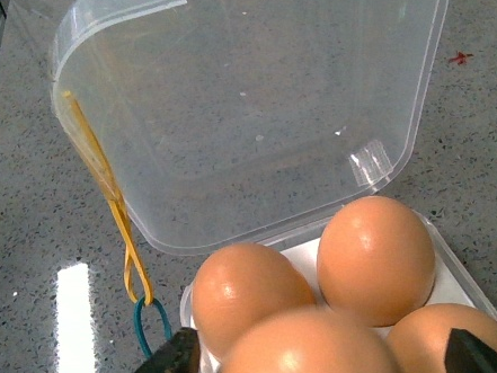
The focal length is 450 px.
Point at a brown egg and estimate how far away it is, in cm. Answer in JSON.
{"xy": [376, 260], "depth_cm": 14.4}
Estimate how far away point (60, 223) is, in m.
0.260
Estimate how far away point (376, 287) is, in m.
0.145
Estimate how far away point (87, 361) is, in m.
0.200
